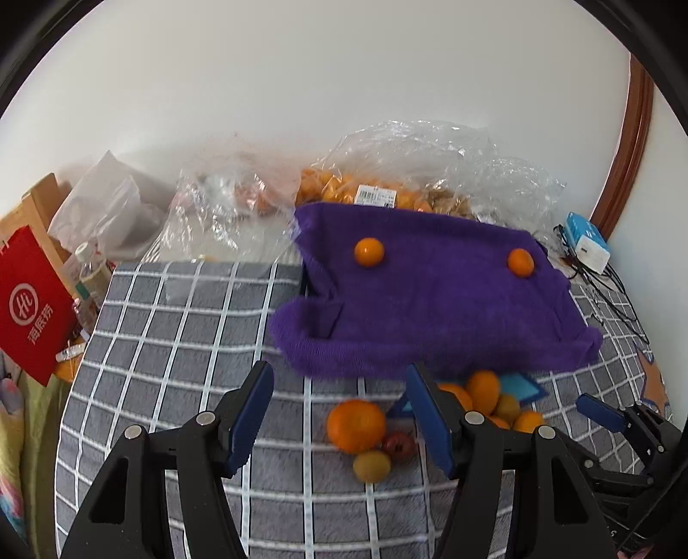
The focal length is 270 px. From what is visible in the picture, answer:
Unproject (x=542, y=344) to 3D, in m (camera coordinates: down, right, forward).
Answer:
(0.043, 0.188, 0.190)

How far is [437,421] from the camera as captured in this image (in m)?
0.075

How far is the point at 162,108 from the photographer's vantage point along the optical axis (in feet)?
1.020

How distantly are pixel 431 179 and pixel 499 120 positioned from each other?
20.1 centimetres

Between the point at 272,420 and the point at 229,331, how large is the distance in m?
0.093

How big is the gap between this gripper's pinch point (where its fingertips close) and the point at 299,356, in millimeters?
63

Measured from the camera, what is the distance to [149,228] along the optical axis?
1.301ft

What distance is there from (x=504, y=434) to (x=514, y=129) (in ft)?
1.754

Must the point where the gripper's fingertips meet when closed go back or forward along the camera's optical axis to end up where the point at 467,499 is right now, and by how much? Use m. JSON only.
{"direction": "back", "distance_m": 0.088}

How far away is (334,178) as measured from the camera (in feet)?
1.207

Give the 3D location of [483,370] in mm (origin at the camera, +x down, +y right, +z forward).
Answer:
(61, 121, 196)

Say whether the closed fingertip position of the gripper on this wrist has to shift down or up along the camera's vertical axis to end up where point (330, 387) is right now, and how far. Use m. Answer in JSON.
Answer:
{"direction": "down", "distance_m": 0.035}

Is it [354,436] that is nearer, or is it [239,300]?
[354,436]

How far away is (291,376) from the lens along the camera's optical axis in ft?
0.661

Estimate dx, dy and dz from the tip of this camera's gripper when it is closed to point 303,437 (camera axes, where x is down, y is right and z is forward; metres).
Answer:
(0.064, -0.026, 0.039)

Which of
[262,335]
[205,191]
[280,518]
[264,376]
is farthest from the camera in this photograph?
[205,191]

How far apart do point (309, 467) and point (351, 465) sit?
0.029m

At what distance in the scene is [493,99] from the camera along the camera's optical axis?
1.015 feet

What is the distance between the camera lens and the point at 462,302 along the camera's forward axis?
0.263 m

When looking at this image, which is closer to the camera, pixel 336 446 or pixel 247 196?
pixel 336 446

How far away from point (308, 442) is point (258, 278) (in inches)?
6.62

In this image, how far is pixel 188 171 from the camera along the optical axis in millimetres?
295

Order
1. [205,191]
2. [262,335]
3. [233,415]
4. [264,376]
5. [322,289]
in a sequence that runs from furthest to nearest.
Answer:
[205,191] > [322,289] > [262,335] > [264,376] > [233,415]

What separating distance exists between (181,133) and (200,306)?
374 mm

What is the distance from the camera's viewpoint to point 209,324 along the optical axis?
22.7 centimetres

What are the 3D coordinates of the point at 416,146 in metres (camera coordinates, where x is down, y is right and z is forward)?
(-0.239, 0.121, 0.354)

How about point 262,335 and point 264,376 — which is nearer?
point 264,376
